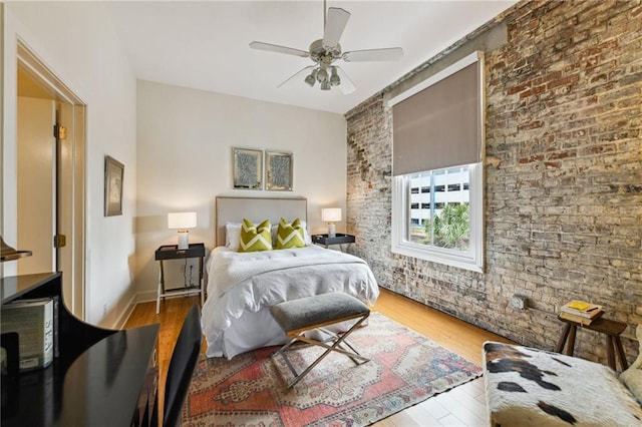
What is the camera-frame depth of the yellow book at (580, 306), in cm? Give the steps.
Opposite edges: (568, 302), (591, 308)
True size parallel to the image plane ≈ 16.3 cm
Size in the image = √((591 - 568)² + (308 - 302)²) = 24 px
Focal length ≈ 270 px
Distance = focal length × true size / size in the image = 270 × 16.3 / 24 = 183.4 cm
